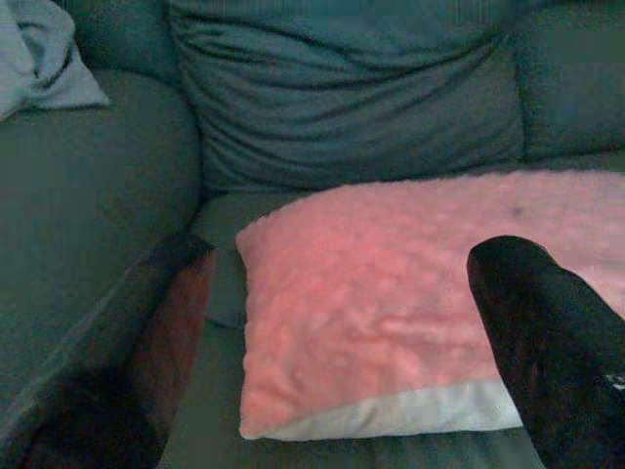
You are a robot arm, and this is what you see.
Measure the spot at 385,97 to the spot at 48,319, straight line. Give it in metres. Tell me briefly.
It comes to 0.449 m.
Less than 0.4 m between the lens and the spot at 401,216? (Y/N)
Y
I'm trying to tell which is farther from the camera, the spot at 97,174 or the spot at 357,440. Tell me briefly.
The spot at 97,174 is further away.
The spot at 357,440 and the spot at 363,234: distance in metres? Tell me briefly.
Roughly 0.133 m.
